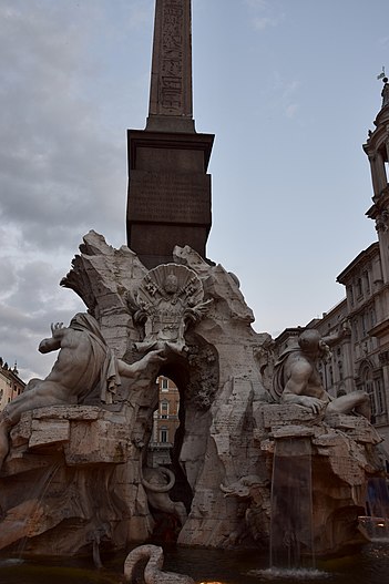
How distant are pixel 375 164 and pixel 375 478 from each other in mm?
25455

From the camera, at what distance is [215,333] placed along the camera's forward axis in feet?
23.3

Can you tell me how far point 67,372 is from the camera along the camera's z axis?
563 centimetres

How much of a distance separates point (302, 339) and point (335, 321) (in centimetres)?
3370

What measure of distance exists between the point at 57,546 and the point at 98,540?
0.41 metres

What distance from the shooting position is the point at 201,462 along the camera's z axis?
684 centimetres

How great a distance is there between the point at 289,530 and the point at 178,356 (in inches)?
100.0

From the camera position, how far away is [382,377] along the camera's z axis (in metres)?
27.8

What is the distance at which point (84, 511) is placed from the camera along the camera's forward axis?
17.6 ft

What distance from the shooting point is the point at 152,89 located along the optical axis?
32.3 feet

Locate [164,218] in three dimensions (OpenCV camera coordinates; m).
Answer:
(-0.46, -1.13, 8.37)

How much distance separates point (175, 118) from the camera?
953 centimetres

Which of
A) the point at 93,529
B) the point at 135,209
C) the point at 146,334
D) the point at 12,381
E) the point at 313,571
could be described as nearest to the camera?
the point at 313,571

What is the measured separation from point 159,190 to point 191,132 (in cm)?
140

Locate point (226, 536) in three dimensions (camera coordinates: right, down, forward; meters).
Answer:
(0.35, 2.65, 5.95)

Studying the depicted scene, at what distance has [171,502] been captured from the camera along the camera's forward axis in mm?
6672

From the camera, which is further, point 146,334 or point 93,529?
point 146,334

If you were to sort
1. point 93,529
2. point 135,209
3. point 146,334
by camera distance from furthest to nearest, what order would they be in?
point 135,209 > point 146,334 > point 93,529

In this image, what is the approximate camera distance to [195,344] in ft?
23.8

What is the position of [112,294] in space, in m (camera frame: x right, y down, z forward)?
(-1.08, 0.03, 7.12)

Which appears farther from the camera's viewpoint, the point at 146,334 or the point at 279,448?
the point at 146,334

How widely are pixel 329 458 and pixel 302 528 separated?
683mm

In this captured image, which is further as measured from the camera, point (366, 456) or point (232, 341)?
point (232, 341)
